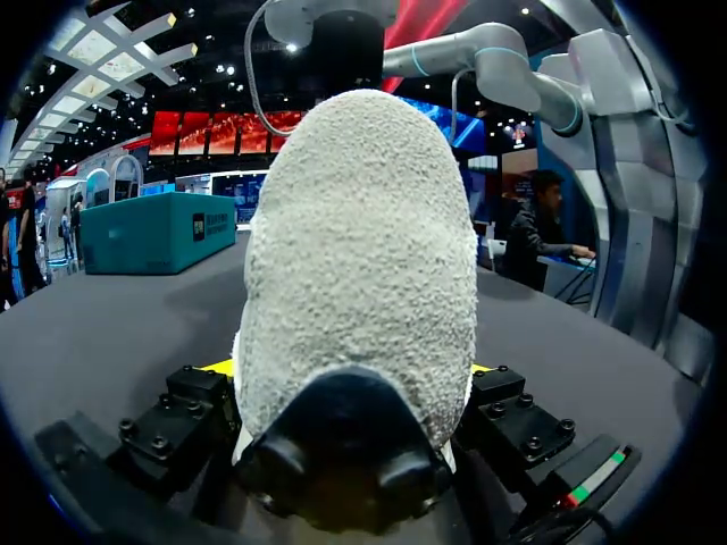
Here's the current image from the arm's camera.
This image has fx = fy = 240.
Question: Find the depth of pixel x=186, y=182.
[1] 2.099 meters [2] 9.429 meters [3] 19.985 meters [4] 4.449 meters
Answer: 4

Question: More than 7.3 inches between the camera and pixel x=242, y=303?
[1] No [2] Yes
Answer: 2

